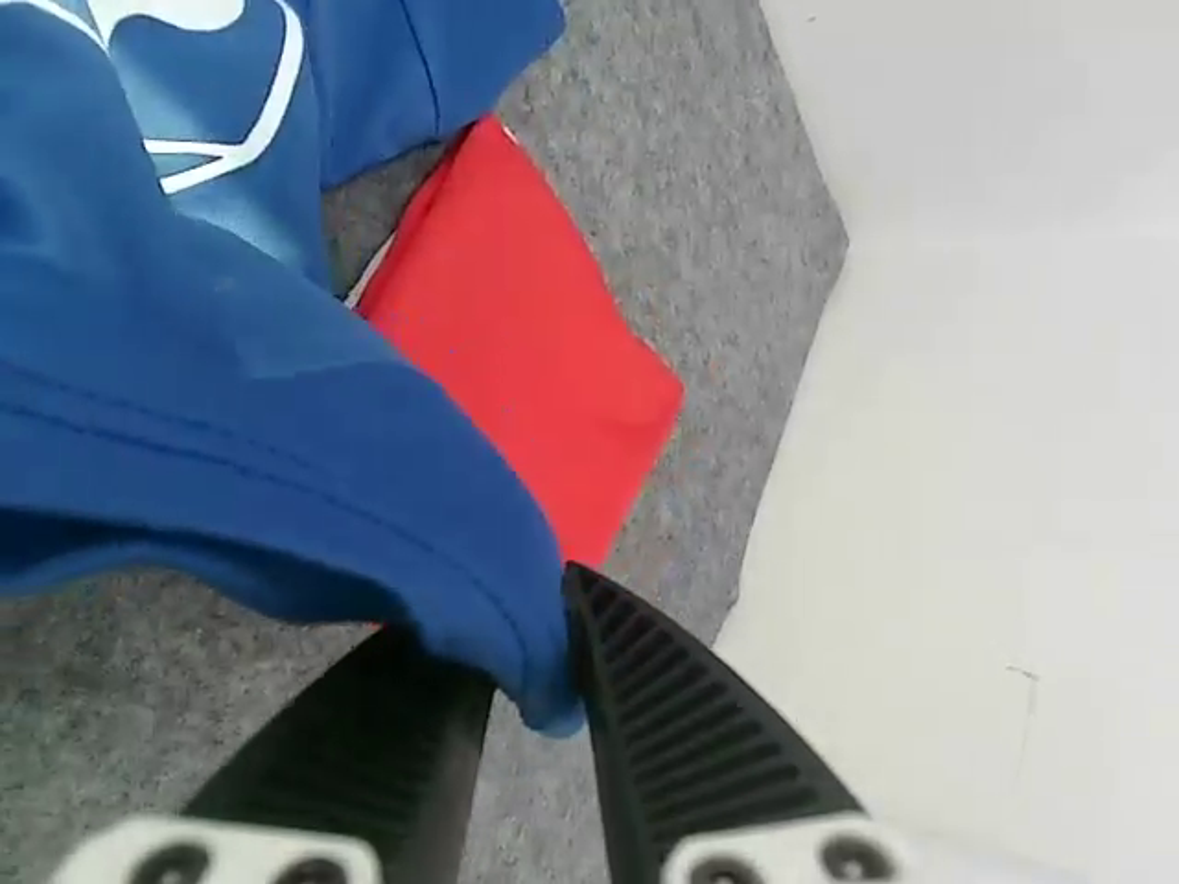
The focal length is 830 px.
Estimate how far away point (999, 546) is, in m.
0.504
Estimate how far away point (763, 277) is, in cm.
54.6
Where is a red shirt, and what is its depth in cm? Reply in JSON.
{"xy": [505, 312], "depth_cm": 28.5}
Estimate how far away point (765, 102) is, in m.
0.521
